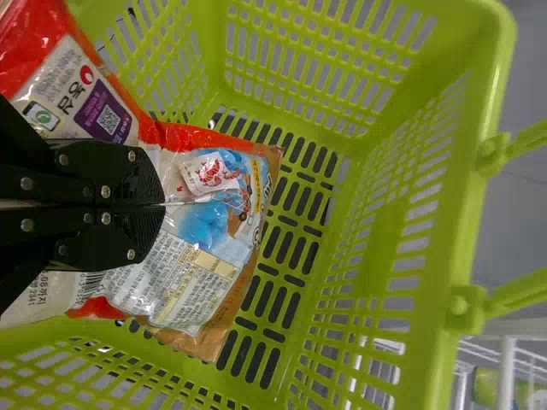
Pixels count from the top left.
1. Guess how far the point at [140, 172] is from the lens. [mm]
About 146 mm.
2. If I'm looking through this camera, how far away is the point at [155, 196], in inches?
The point at [155, 196] sits about 6.2 in away.
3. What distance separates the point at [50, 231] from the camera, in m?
About 0.102 m from the camera.
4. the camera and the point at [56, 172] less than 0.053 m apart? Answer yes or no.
no
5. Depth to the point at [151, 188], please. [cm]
15.6 cm, roughly.
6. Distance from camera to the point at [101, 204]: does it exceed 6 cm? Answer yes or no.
yes
